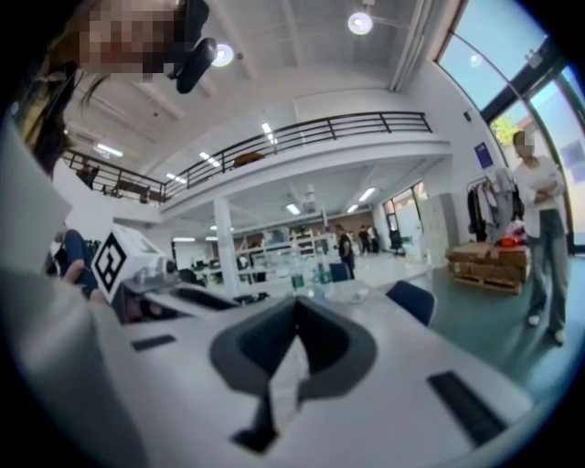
Distance from camera: which is greater, the surface at (375, 208) or the surface at (208, 220)?
a: the surface at (375, 208) b: the surface at (208, 220)
a
How far away does the surface at (292, 138) sit from the point where this was shot?
a: 4.1 m b: 2.8 m
b
Looking at this photo, what's the depth of the surface at (239, 157)?
a: 3.0 m b: 0.9 m c: 1.6 m d: 5.5 m
a
distance from camera to the surface at (263, 188)?
a: 4.0 m b: 2.8 m
b
Is the surface at (271, 151) further away from the camera than the surface at (359, 226)?
a: No b: Yes
a
Find the distance between the surface at (359, 226) and the surface at (263, 188).
a: 11.4 m b: 22.1 m c: 5.9 m d: 42.7 m
c
